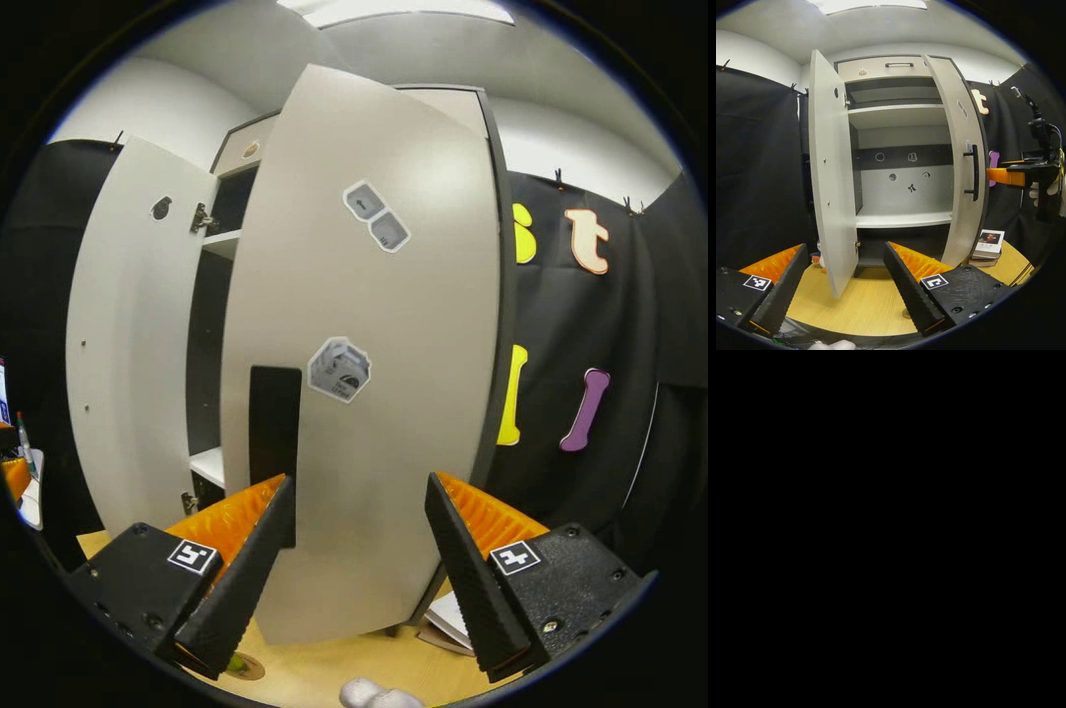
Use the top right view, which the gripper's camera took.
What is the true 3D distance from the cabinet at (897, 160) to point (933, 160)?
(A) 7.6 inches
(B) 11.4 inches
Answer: A
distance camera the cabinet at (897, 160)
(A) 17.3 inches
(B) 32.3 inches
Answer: B
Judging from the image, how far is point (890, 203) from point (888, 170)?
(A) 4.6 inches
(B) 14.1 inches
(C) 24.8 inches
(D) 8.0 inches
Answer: D
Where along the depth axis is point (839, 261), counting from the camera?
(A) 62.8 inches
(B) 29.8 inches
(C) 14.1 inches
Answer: C
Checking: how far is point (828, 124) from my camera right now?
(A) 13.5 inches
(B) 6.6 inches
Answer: A
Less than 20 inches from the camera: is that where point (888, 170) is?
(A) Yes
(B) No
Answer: B
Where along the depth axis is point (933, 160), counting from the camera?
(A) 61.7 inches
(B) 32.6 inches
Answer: B
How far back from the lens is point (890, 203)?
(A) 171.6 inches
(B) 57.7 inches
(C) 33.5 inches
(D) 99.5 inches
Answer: C
